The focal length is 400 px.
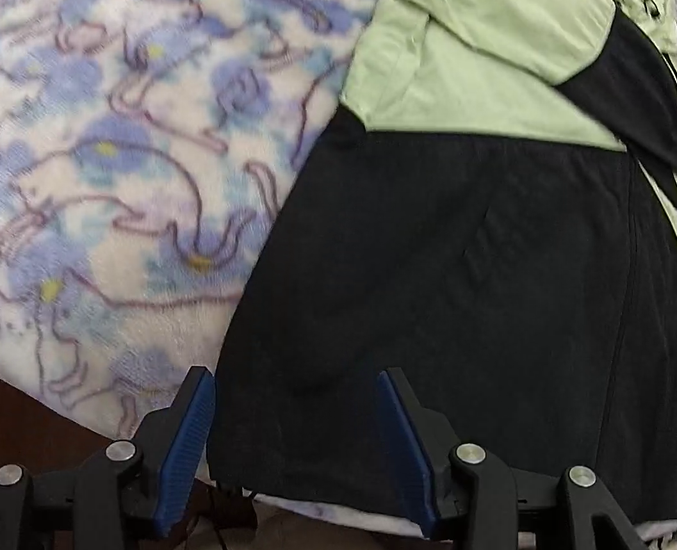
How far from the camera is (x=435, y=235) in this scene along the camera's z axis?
9.88 inches

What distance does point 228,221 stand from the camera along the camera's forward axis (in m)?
0.230

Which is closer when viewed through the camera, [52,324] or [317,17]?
[52,324]

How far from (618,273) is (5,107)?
1.669ft

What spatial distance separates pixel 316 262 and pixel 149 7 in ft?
0.790

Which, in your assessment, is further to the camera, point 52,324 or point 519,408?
point 519,408

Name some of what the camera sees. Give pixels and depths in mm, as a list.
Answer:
- bed [37, 132]: 197 mm

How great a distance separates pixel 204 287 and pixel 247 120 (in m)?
0.114

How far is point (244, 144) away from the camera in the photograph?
0.240 meters

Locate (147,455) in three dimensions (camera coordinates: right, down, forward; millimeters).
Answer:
(-41, 40, 73)

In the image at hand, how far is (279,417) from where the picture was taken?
21.4 centimetres

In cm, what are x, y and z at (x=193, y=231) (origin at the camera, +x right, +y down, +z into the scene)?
(-8.5, -2.6, 22.2)

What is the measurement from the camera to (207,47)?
23.9 cm

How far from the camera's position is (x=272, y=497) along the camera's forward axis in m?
0.210

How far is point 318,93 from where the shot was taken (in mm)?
256

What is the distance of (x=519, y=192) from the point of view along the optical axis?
274 millimetres

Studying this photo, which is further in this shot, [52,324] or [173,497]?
[52,324]

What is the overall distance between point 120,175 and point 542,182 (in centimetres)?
30.7
